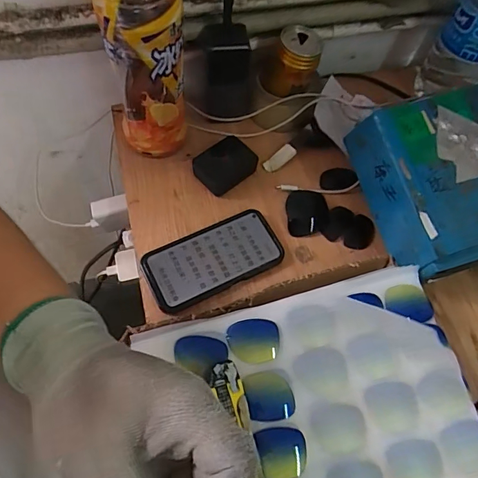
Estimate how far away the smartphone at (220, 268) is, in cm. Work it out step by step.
Edges: (151, 290), (273, 231)
Real size across the view ~ 16.5 cm
Size in the image = sqrt((273 - 151)**2 + (290 - 231)**2) = 136 px
Focal length ~ 420 px
Depth = focal length * real size / size in the image = 420 * 16.5 / 136 = 51.0 cm
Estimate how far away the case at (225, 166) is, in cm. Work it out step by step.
Edges: (200, 182), (249, 148)
Real size across the view ~ 7.9 cm
Size in the image = sqrt((249 - 200)**2 + (182 - 148)**2) = 60 px
Depth = focal length * real size / size in the image = 420 * 7.9 / 60 = 55.3 cm
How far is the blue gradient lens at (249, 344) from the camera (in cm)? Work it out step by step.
Edges: (226, 338), (279, 338)
Real size across the view ~ 5.2 cm
Size in the image = 279 - 226 = 53 px
Depth = focal length * real size / size in the image = 420 * 5.2 / 53 = 41.2 cm
